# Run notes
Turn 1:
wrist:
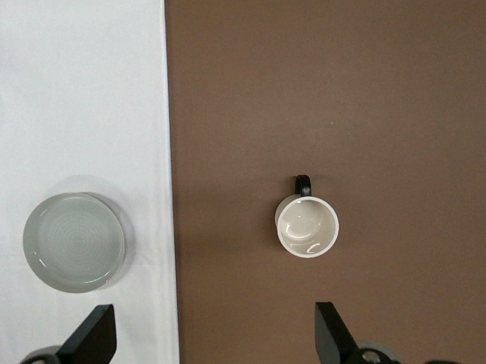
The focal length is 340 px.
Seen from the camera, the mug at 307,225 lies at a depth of 60.0 cm.
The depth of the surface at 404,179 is 59.5 cm.
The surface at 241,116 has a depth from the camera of 59.0 cm.
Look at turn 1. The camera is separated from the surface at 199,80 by 58.6 cm.
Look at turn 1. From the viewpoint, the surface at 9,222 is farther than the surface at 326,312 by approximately 47.6 cm.
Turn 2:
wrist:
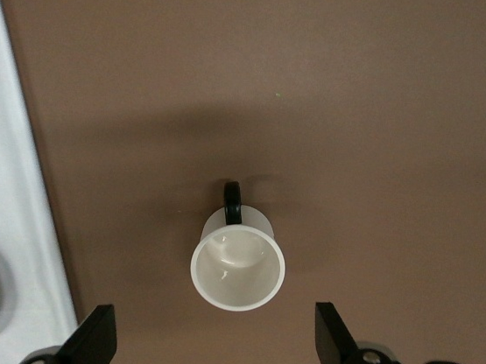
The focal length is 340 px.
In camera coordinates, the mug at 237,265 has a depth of 42.8 cm.
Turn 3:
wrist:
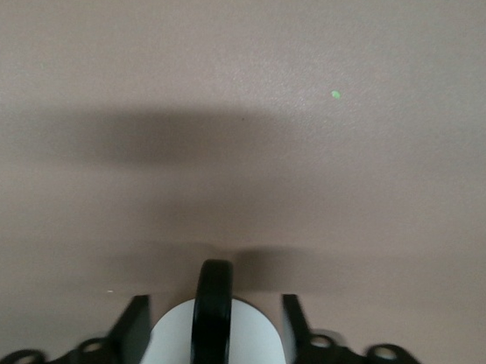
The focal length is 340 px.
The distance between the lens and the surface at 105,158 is 19.0 cm.
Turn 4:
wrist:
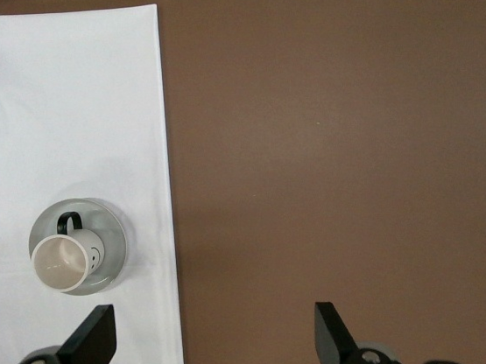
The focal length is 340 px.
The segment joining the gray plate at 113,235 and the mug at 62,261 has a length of 10.3 cm.
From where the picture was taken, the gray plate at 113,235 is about 62.5 cm away.
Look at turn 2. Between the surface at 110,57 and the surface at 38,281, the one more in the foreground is the surface at 110,57.
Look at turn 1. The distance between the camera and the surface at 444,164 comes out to 59.1 cm.
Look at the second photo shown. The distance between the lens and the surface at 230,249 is 42.4 cm.
